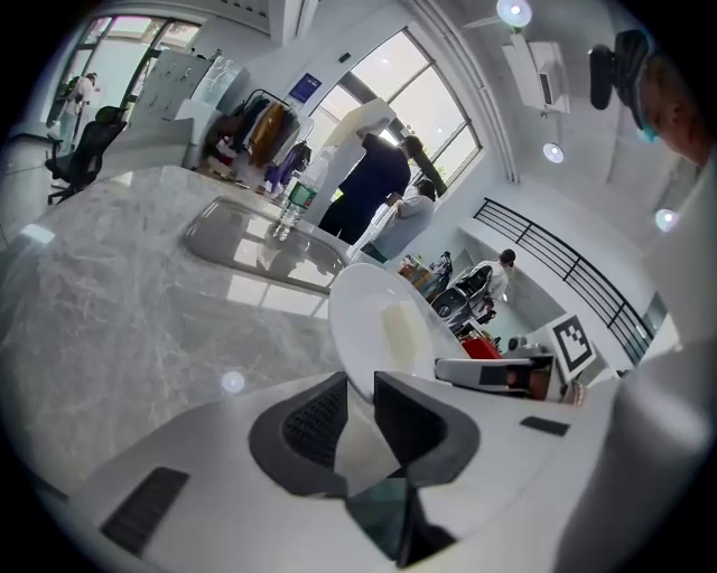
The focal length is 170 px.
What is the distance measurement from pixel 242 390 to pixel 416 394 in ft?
0.463

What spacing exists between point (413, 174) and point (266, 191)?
3087 millimetres

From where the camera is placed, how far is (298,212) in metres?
0.427

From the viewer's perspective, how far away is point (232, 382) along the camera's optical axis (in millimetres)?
113

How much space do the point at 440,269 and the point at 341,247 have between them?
4.478 metres

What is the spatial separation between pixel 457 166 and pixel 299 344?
532.0 cm

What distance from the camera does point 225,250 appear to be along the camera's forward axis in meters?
0.216

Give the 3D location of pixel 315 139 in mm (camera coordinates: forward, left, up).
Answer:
(2222, 760, 2469)

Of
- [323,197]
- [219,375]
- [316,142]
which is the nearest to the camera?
[219,375]

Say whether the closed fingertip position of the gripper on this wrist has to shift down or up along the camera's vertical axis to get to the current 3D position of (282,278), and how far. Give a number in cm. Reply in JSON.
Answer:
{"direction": "up", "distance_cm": 6.8}

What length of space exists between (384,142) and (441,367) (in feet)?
4.921

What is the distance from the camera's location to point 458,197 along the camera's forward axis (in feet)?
12.284

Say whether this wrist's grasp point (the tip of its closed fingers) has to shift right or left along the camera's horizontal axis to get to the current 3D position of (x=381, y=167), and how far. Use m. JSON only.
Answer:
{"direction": "right", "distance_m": 0.147}

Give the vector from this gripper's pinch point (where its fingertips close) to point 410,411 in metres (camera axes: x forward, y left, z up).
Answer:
(-0.041, -0.016, -0.007)

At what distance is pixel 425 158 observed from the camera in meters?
3.081

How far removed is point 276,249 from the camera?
0.315 m

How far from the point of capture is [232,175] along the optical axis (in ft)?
5.785

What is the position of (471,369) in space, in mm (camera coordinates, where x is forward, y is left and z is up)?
(148, -116, -87)

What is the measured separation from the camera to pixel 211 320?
5.40 inches

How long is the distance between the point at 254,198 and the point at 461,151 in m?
5.163

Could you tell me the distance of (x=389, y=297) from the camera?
6.85 inches

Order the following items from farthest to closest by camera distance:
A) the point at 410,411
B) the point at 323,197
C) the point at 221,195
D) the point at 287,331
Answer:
the point at 323,197, the point at 221,195, the point at 287,331, the point at 410,411

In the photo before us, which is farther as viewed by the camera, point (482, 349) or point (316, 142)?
point (316, 142)

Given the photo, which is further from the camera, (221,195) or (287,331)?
(221,195)

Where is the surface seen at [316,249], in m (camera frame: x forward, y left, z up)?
(0.442, 0.121, 0.103)

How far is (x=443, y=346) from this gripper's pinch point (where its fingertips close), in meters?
0.513

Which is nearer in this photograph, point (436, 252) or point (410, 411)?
point (410, 411)
